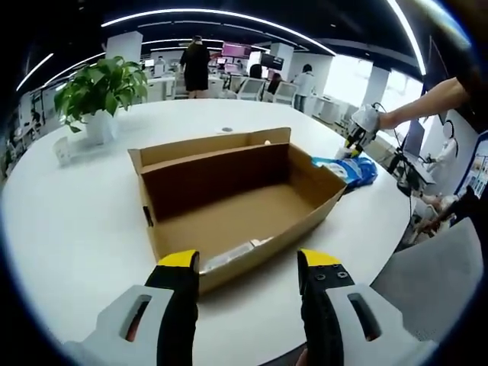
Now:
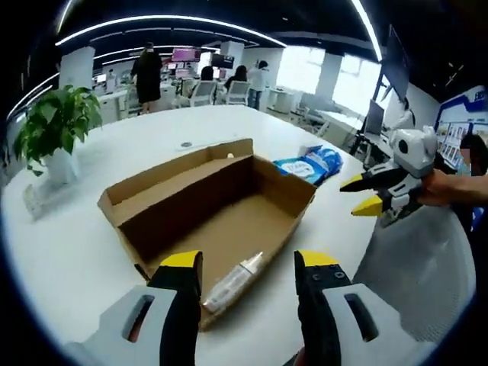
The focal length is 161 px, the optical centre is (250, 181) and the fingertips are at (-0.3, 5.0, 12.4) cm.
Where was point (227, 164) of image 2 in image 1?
[262, 145]
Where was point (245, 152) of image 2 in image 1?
[281, 140]
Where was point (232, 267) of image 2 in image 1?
[242, 243]
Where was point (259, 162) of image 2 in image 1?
[294, 150]
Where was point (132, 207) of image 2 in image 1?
[160, 164]
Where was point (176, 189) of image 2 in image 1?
[207, 156]
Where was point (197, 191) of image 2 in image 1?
[227, 162]
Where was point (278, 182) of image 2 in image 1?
[309, 174]
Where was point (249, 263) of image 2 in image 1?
[260, 243]
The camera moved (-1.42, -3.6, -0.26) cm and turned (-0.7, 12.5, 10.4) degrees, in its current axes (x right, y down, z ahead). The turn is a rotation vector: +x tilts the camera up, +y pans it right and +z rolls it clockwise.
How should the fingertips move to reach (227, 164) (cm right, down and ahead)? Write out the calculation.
In image 1: (262, 145)
Lens distortion: small
Without the rotation = (262, 145) rotated by (0.7, -12.5, -10.4) degrees = (220, 144)
Parallax in y = 144 - 164 = -20 px
Pixels from centre = 144 - 181 = -37 px
Depth = (focal length * move down - pixels from centre * move ahead) / parallax = (161 * (-3.6) - (-37) * (-0.26)) / (-20) = (-579.6 - 9.62) / (-20) = -589.22 / (-20) = 29.5 cm
Right of the camera = (x - centre x) * depth / focal length = (227 - 250) * 29.5 / 161 = -4.2 cm
Down from the camera = (y - centre y) * depth / focal length = (164 - 181) * 29.5 / 161 = -3.1 cm
From the fingertips = (right, down, depth) - fingertips = (-4.2, -3.1, 29.5) - (-0.3, 5.0, 12.4) = (-3.9, -8.1, 17.1) cm
If I closed now, would that point be between the fingertips? no
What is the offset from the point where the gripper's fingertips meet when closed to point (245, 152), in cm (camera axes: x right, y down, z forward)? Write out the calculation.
In image 1: (281, 140)
Lens distortion: too large to triangulate
Depth by eye ~ 35.7 cm
Right of the camera ~ -1.1 cm
Down from the camera ~ -6.6 cm
From the fingertips = (right, down, depth) - fingertips = (-1.1, -6.6, 35.7) - (-0.3, 5.0, 12.4) = (-0.8, -11.6, 23.3) cm
If I closed now, would that point be between the fingertips? no
